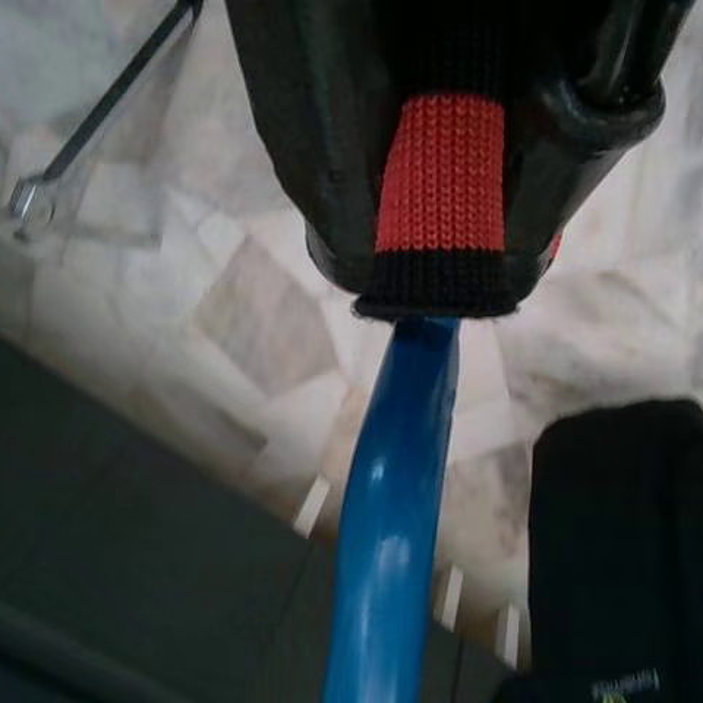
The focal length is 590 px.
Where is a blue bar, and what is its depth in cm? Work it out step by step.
Position in the image: (397, 472)
Edge pixels: (344, 505), (437, 516)
Size in the image = √((437 - 344)² + (516 - 505)²) = 94 px
Physical size ≈ 1.3 cm
Depth = focal length × physical size / size in the image = 590 × 1.3 / 94 = 8.2 cm
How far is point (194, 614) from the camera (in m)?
0.885
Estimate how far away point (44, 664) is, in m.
0.865
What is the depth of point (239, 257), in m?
1.002
